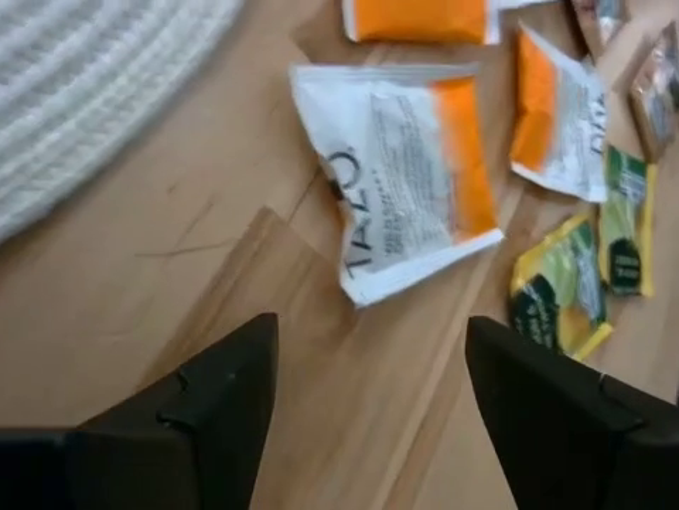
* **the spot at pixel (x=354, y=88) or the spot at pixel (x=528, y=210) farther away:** The spot at pixel (x=528, y=210).
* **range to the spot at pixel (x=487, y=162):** 167 millimetres.
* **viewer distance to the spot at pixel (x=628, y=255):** 239 millimetres.
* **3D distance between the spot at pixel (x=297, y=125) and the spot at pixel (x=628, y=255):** 205 millimetres.
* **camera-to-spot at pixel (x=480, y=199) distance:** 159 millimetres.
